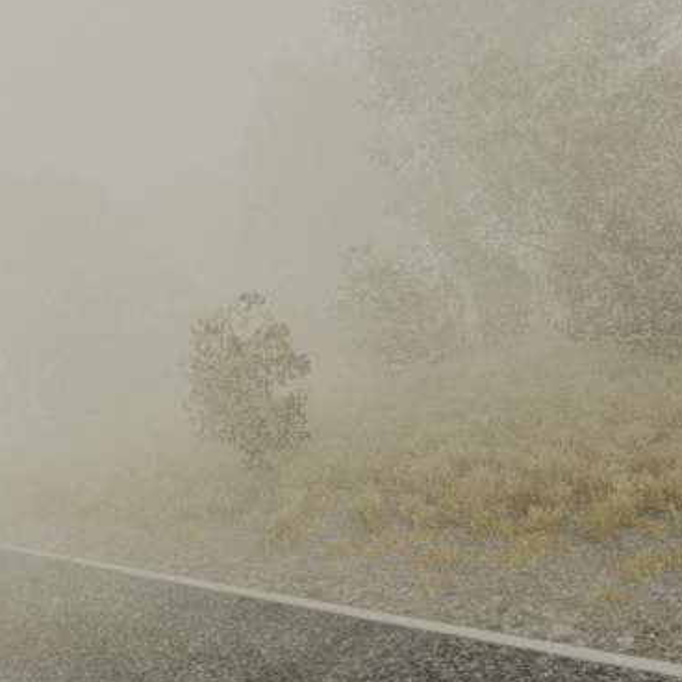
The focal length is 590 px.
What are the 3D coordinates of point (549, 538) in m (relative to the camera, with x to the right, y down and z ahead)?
(2.36, 2.27, 6.74)

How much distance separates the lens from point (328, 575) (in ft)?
23.8

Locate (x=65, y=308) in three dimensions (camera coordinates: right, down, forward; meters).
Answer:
(-12.93, -1.44, 27.30)

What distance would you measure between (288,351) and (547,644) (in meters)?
7.71

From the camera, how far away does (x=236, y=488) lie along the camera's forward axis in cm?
1141

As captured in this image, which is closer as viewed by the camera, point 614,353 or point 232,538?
point 232,538

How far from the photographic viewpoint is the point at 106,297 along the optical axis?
92.0ft

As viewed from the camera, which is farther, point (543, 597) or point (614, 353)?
point (614, 353)

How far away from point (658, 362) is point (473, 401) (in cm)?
411

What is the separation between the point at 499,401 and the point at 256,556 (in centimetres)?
745

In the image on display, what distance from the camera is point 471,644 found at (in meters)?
4.99

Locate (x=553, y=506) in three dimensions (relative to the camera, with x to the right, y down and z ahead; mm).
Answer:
(2699, 2150, 7596)

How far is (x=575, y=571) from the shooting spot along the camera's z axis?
611 cm

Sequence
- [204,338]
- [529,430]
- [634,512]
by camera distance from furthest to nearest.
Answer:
[204,338], [529,430], [634,512]

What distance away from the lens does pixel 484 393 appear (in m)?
15.3

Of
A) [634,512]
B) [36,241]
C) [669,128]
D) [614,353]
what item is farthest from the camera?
[36,241]

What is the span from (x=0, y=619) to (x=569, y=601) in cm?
726

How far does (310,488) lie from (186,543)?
239cm

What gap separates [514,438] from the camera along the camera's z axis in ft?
34.9

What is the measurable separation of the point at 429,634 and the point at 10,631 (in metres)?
5.54

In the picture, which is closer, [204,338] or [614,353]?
[204,338]

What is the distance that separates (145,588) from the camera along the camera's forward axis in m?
7.71
